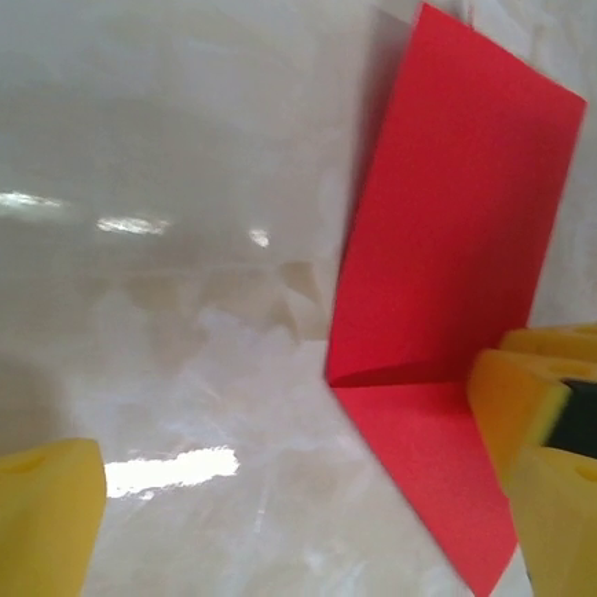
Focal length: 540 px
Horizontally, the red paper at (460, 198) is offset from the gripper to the right.
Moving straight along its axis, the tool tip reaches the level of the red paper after 86 millimetres.
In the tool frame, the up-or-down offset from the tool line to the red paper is 21 millimetres up.
